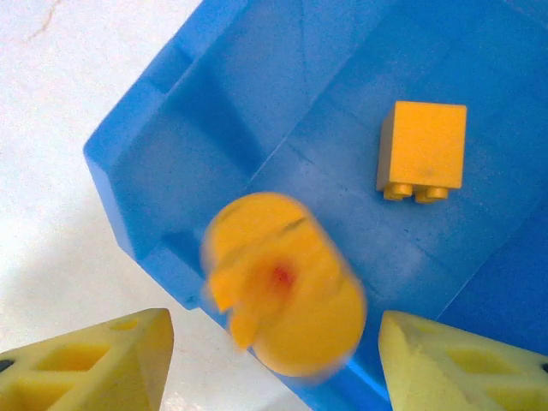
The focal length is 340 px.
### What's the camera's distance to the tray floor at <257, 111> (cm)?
Around 13.9 cm.

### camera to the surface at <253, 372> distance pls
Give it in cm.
Around 18.5 cm.

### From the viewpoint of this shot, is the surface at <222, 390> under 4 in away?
No.

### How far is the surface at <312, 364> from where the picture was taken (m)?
Around 0.090 m.

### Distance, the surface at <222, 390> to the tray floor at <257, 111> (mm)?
Around 151 mm.

